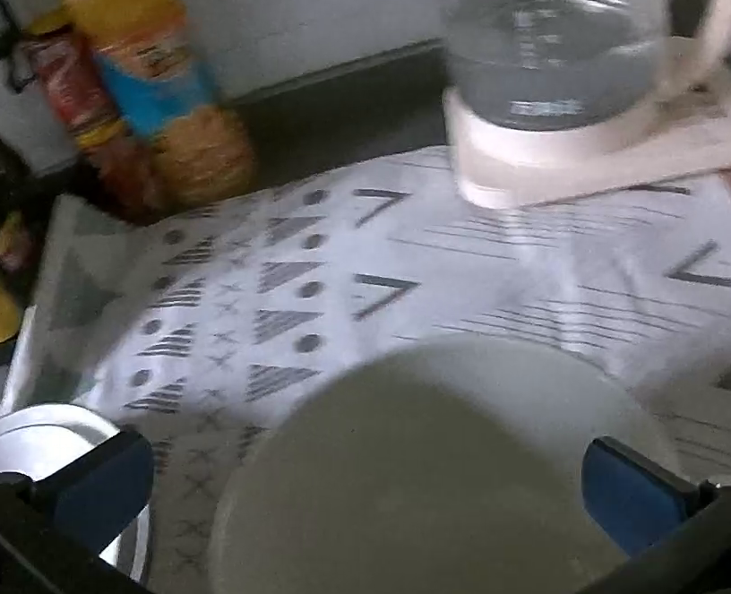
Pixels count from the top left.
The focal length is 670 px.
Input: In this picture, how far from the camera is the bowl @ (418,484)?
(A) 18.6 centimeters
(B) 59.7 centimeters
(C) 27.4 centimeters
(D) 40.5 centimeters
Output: (C) 27.4 centimeters
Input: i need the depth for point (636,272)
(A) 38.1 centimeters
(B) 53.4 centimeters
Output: (A) 38.1 centimeters
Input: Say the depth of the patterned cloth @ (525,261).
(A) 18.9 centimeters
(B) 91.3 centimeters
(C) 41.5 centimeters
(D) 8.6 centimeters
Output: (C) 41.5 centimeters
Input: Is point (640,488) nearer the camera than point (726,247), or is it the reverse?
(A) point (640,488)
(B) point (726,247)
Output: (A) point (640,488)
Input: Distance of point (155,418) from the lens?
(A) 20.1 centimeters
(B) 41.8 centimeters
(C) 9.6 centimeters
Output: (B) 41.8 centimeters
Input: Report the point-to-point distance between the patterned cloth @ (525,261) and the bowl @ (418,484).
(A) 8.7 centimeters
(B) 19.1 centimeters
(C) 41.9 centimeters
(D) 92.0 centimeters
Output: (B) 19.1 centimeters
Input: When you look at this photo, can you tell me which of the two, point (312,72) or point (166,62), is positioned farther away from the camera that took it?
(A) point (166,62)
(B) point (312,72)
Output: (B) point (312,72)
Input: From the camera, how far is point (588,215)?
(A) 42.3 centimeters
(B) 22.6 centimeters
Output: (A) 42.3 centimeters
